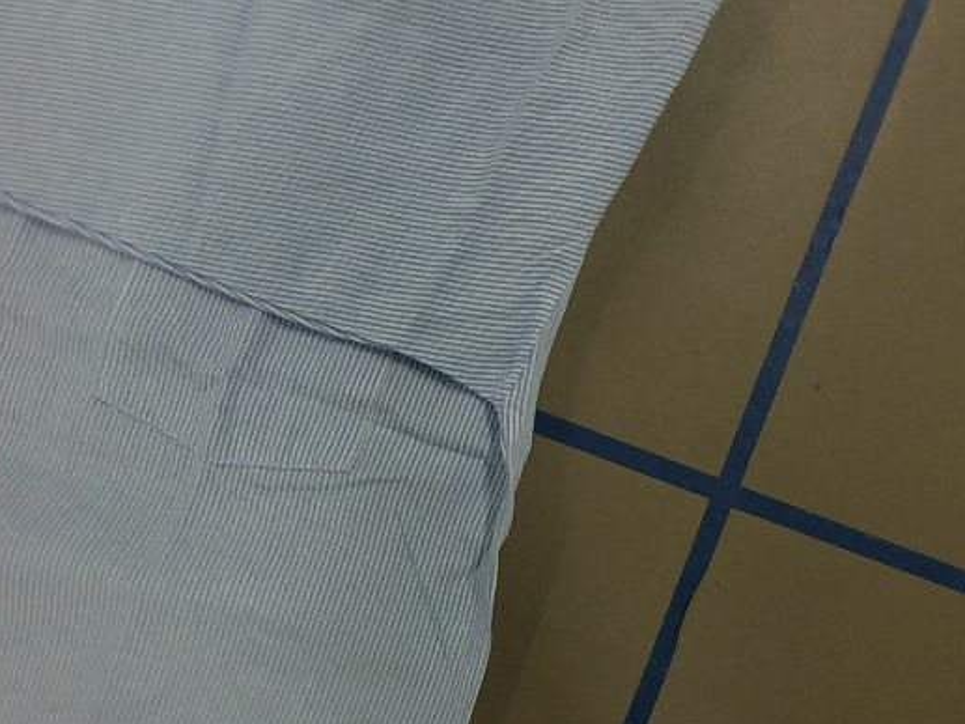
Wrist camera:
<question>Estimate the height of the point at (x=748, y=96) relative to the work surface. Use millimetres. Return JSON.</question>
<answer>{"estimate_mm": 0}</answer>
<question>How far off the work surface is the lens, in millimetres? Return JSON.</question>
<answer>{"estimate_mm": 369}</answer>
